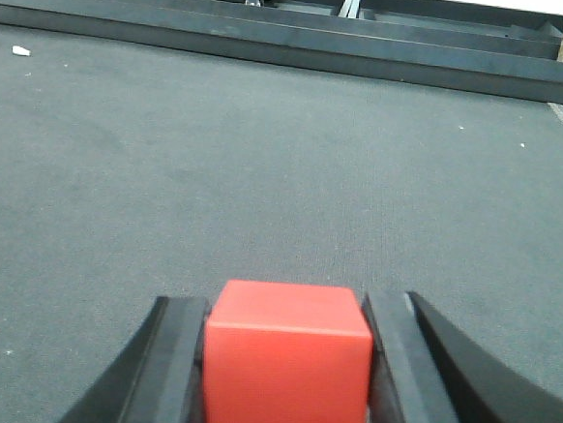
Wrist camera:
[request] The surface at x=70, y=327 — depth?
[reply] Measured from the camera, the surface at x=70, y=327 is 16 inches away.
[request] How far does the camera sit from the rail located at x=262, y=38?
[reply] The estimated depth of the rail located at x=262, y=38 from the camera is 37 inches.
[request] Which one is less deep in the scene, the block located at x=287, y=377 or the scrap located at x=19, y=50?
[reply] Of the block located at x=287, y=377 and the scrap located at x=19, y=50, the one in front from the camera's view is the block.
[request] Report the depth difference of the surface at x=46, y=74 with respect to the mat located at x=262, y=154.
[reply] The surface at x=46, y=74 is farther from the camera than the mat located at x=262, y=154 by 6 inches.
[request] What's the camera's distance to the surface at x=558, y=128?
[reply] In this image, the depth of the surface at x=558, y=128 is roughly 32 inches.
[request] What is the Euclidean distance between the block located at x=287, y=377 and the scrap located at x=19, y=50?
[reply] The distance separating the block located at x=287, y=377 and the scrap located at x=19, y=50 is roughly 39 inches.
